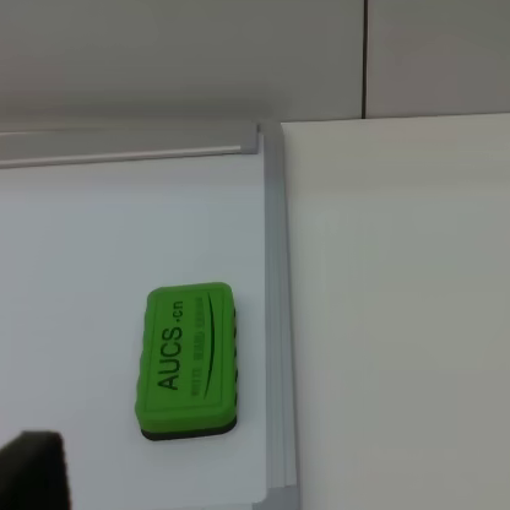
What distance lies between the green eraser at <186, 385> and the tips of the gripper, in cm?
That's about 32.4 centimetres.

